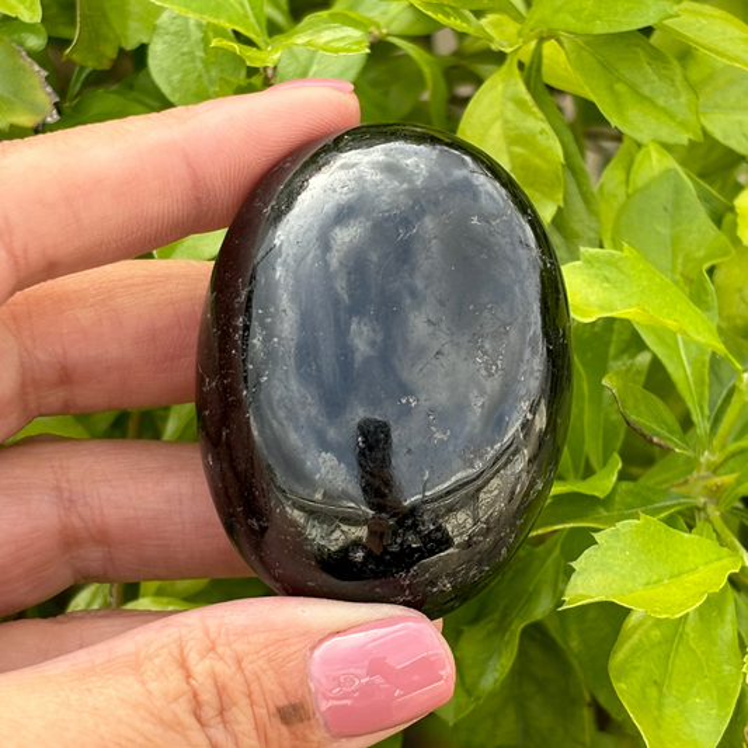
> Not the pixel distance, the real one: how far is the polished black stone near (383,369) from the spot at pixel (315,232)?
0.020 meters
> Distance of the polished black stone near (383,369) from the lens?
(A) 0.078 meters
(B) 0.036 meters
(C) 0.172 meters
C
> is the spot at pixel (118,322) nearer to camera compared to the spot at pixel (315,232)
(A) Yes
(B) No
B
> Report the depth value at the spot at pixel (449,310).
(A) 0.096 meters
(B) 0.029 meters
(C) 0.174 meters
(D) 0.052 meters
C
